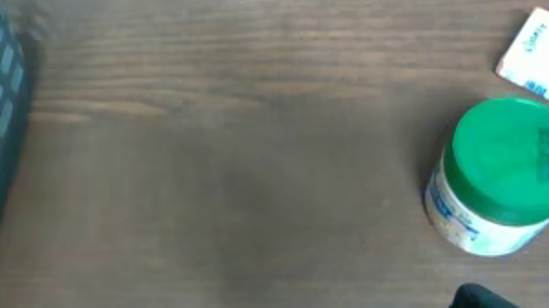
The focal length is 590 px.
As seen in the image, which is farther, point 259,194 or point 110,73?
point 110,73

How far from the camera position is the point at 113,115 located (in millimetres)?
444

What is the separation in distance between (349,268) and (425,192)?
0.073m

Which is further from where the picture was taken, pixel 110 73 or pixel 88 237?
pixel 110 73

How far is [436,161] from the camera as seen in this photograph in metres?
0.421

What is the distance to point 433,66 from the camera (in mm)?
453

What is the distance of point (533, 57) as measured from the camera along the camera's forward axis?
42.3 centimetres

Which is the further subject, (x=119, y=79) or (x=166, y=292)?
(x=119, y=79)

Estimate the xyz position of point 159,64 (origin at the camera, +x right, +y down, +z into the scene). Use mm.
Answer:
(-92, -71, 462)

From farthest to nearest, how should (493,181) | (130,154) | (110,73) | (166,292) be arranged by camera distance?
(110,73) > (130,154) > (166,292) > (493,181)

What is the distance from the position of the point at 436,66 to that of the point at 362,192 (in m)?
0.116

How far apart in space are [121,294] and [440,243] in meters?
0.207

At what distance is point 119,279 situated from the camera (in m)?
0.391

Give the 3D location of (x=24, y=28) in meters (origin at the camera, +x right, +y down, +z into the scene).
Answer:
(-0.218, -0.109, 0.485)

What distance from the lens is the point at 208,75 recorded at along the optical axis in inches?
17.97

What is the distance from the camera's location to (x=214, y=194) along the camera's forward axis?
1.360 feet

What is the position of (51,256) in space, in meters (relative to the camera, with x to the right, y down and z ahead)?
(-0.154, 0.071, 0.399)

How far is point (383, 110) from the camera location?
0.439m

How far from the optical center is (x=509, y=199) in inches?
12.67

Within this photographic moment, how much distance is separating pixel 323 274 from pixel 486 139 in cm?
12.9

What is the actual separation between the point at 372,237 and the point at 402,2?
0.194 m

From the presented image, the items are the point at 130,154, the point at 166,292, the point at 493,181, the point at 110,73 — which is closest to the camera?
the point at 493,181
